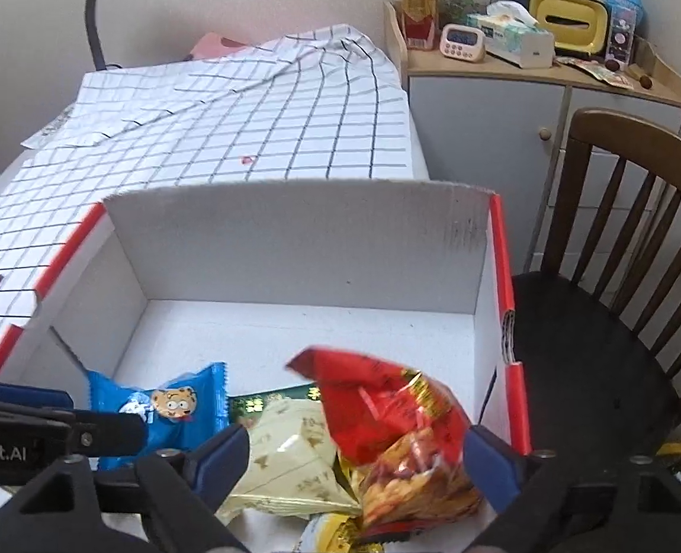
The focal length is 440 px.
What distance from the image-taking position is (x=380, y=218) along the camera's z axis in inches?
10.95

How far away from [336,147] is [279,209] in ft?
0.918

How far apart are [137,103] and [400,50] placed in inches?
20.52

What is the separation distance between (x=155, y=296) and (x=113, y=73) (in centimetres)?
75.4

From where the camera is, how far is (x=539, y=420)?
566 millimetres

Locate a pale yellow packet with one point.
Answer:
[296,459]

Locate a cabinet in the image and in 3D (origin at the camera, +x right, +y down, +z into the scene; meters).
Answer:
[533, 103], at (0.343, -0.324, 0.703)

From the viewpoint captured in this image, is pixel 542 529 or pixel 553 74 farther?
pixel 553 74

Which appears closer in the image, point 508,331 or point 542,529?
point 542,529

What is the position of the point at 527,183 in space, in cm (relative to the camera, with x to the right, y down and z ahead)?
(37.1, -19.4, 82.0)

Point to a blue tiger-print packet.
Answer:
[177,406]

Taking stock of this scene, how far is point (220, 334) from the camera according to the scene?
0.331 metres

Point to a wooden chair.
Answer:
[663,293]

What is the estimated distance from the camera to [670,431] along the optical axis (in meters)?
0.529

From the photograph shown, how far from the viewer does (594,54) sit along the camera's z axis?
0.755 metres

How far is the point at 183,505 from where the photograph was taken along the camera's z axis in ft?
0.216

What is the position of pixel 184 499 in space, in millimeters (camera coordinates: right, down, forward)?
(-28, 39, 68)

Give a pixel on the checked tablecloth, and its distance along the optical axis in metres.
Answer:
[248,122], 0.631 metres

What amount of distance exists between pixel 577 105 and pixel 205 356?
0.759m

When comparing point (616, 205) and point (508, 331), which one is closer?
point (508, 331)

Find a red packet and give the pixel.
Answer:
[397, 430]

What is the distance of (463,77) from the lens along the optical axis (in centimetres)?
68.4

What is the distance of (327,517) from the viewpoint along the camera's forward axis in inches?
7.20
